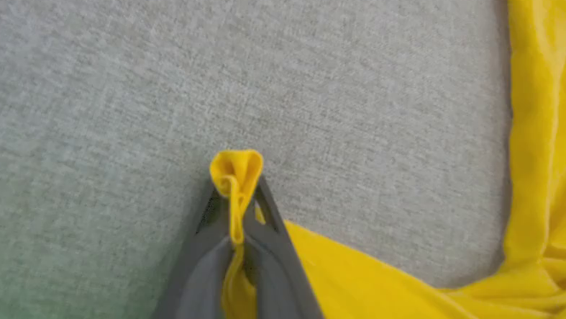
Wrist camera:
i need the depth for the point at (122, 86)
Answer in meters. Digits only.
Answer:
0.092
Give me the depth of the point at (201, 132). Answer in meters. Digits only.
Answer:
0.101
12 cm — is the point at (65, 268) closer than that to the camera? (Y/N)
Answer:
Y
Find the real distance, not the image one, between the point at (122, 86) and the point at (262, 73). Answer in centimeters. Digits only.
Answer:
4.4
